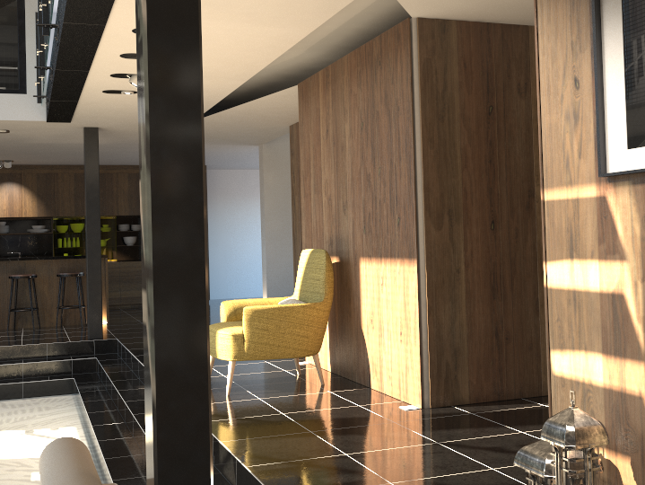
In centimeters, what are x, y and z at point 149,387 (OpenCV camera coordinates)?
(-53, 44, 243)

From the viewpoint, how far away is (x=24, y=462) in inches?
252

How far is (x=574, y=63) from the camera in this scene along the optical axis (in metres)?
3.05

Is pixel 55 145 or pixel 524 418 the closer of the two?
pixel 524 418

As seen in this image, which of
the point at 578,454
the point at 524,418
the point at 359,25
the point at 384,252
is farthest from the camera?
the point at 359,25

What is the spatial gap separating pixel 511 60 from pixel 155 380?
4.23m

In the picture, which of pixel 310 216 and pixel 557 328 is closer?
pixel 557 328

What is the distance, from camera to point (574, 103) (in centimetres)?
306

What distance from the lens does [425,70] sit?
551 cm

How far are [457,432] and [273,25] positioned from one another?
3.00m

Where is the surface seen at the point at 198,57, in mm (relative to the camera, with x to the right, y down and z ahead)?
(-381, -568, 2425)

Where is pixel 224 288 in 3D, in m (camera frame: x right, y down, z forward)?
(-2.04, 0.96, 16.54)

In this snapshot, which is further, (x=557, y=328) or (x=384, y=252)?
(x=384, y=252)

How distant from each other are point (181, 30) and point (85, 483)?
138cm

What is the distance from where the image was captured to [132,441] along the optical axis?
20.5 feet

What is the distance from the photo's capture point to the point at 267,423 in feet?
17.0

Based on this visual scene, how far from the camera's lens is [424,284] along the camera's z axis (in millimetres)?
5514

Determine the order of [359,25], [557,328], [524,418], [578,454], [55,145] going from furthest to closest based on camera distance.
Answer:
[55,145]
[359,25]
[524,418]
[557,328]
[578,454]

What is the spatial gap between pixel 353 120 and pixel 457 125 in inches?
44.0

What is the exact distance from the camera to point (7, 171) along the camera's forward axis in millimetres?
14220

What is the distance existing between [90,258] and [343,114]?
4.78 metres

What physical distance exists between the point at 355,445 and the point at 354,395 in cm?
143

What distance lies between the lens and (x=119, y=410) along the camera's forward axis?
730 centimetres
